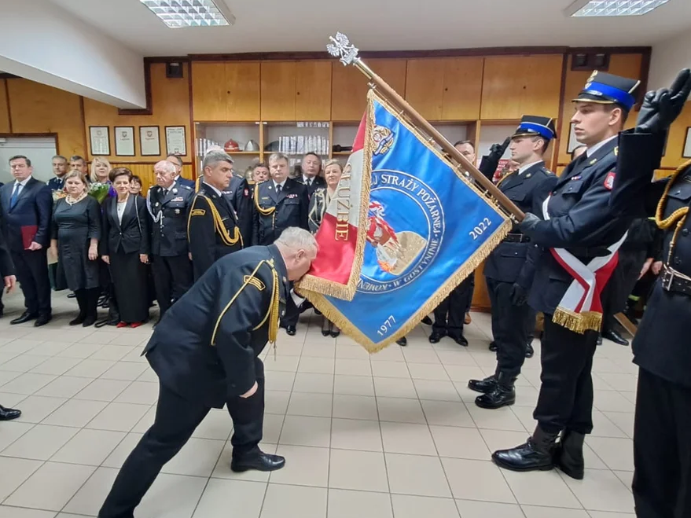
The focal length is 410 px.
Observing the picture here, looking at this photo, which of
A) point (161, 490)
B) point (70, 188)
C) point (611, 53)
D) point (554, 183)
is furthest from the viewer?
point (611, 53)

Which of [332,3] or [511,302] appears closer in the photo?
[511,302]

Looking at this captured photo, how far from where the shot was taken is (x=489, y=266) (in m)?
2.89

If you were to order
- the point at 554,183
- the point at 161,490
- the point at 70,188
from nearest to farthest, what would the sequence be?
1. the point at 161,490
2. the point at 554,183
3. the point at 70,188

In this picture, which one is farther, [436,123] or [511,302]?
[436,123]

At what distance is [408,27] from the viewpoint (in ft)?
14.4

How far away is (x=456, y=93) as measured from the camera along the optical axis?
17.0 ft

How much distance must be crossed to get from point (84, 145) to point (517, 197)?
5836 mm

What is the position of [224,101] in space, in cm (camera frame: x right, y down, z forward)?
(-159, -206, 523)

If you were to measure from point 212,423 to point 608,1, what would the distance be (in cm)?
468

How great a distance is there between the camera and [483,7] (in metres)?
3.89

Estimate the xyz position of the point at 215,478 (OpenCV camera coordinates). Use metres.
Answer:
(-0.63, 1.05, 1.96)

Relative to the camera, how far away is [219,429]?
2360 millimetres

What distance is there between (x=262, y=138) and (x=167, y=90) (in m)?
1.51

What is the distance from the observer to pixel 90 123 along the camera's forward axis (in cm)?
557

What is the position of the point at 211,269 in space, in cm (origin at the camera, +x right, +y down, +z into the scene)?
(-54, 4, 160)

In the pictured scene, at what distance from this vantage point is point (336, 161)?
3.83m

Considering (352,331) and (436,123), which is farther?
(436,123)

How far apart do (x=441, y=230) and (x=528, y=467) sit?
1.25 m

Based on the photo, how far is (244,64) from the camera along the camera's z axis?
5170 mm

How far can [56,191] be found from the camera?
4110 mm

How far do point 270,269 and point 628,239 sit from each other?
96.8 inches

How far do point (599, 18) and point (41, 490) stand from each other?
5674 mm
